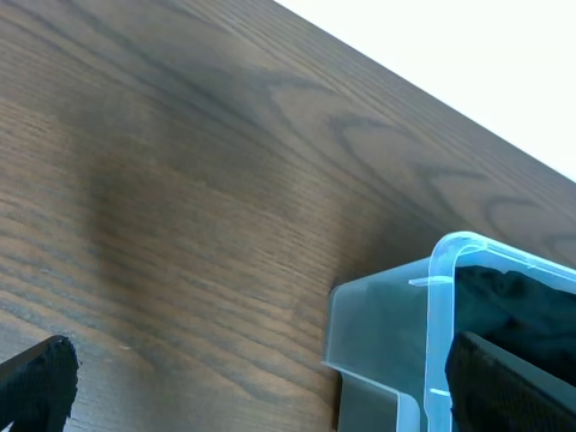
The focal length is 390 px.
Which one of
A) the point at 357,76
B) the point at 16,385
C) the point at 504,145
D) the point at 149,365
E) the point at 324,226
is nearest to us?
the point at 16,385

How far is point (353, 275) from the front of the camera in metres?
0.352

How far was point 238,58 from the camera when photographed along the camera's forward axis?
1.144 feet

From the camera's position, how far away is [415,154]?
42.4 cm

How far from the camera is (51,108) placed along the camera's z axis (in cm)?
26.5

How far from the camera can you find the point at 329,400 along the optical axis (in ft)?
1.029

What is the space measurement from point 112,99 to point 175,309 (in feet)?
0.545

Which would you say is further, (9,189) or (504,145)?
(504,145)

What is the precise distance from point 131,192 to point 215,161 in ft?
0.237

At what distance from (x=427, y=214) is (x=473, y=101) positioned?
14.7 cm

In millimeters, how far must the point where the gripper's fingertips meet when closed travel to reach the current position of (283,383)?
226

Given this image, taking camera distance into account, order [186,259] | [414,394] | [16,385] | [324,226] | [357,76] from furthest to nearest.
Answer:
[357,76] → [324,226] → [186,259] → [414,394] → [16,385]

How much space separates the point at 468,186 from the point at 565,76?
0.132 meters

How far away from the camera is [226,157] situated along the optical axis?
1.053 ft

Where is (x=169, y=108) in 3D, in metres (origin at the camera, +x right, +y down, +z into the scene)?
(-0.096, -0.087, 0.307)

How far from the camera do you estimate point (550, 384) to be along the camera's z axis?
71 millimetres

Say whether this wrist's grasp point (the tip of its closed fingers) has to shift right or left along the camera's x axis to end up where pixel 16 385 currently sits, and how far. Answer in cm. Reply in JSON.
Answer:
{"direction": "left", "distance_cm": 4.2}

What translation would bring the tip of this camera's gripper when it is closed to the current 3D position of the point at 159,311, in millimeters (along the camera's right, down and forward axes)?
(-82, 34, 174)

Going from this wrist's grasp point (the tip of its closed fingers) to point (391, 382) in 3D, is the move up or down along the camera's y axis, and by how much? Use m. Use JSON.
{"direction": "down", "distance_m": 0.068}

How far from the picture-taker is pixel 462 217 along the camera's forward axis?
1.424 ft

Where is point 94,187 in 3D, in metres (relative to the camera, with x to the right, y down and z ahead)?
(-0.139, -0.020, 0.267)

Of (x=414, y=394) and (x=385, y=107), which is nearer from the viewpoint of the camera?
(x=414, y=394)

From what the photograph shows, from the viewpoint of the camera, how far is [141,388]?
252mm

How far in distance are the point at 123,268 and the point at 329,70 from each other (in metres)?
0.274

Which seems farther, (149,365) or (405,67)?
(405,67)

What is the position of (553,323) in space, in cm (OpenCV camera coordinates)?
(17.5, 7.1, 27.2)

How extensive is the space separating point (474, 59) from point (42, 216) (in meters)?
0.407
